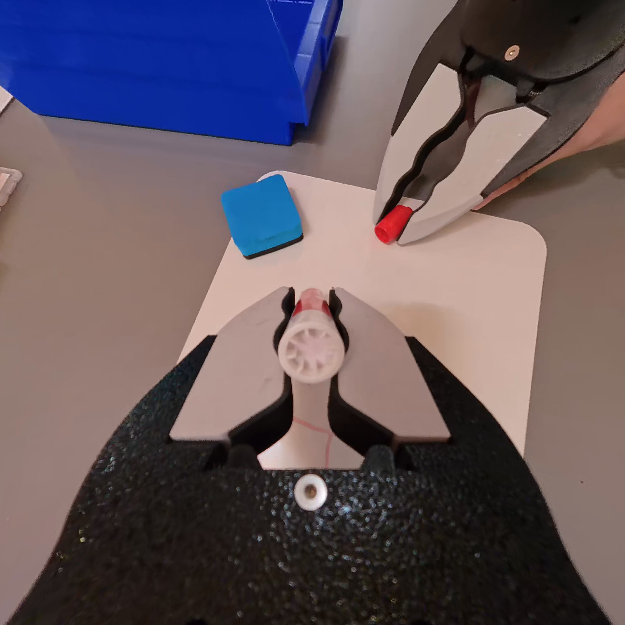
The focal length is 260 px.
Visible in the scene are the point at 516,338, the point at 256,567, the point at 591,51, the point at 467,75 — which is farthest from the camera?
the point at 516,338

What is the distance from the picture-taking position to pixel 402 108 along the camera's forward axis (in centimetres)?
16.5

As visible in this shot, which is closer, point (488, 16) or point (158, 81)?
point (488, 16)

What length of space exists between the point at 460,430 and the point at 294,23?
393 mm

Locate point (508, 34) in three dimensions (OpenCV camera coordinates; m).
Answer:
(0.096, -0.136, 0.128)

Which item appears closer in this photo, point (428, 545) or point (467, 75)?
point (428, 545)

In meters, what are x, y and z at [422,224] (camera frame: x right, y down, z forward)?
(0.074, -0.059, 0.175)

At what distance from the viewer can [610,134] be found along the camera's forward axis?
14.7 cm

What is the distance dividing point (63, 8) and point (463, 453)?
300 millimetres

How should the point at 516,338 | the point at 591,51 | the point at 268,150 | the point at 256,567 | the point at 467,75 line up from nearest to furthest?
the point at 256,567 < the point at 591,51 < the point at 467,75 < the point at 516,338 < the point at 268,150

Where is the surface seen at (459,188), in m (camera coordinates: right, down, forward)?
(0.088, -0.074, 0.157)

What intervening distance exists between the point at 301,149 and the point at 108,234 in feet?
0.591

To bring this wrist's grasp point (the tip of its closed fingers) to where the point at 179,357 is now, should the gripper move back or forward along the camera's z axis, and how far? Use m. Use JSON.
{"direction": "forward", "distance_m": 0.046}

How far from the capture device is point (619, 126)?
145 mm

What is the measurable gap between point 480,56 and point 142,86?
232 millimetres

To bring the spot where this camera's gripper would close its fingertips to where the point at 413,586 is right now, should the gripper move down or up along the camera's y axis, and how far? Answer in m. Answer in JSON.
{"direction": "down", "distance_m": 0.051}

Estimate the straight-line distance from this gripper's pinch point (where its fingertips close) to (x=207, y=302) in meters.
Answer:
0.096

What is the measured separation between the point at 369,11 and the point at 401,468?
16.24 inches

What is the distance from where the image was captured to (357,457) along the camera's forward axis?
0.164m

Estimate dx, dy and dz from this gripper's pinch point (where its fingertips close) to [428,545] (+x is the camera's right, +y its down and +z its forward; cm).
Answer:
(1.9, 4.9, -10.0)

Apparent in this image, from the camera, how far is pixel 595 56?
0.115 meters

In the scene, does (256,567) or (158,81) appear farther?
(158,81)

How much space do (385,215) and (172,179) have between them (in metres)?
0.188

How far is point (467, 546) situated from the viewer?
0.140ft

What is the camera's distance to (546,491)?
154 mm

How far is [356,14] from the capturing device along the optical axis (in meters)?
0.274

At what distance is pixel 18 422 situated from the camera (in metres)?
0.184
